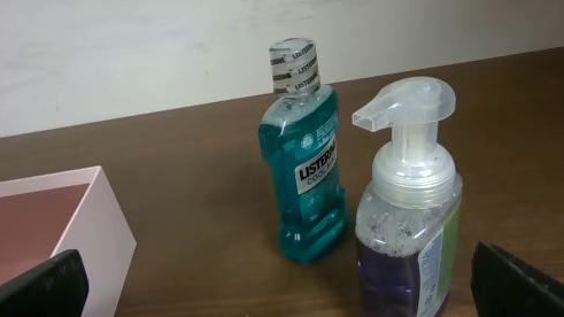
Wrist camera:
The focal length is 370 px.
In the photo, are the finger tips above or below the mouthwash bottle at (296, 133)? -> The finger tips appear below the mouthwash bottle at (296, 133) in the photo.
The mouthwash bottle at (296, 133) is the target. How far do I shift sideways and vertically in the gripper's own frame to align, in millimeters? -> It's 21 mm right and 34 mm down.
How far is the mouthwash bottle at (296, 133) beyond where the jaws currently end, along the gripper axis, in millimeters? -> 157 mm from the fingertips.
